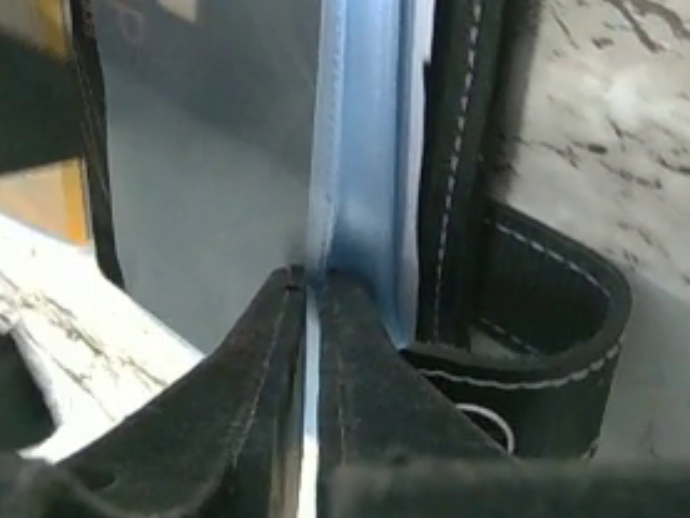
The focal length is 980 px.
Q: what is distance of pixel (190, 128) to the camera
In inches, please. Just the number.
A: 6
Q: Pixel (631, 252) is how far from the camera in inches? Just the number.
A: 5
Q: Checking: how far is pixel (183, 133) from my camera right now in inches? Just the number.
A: 6
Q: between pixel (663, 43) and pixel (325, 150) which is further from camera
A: pixel (325, 150)
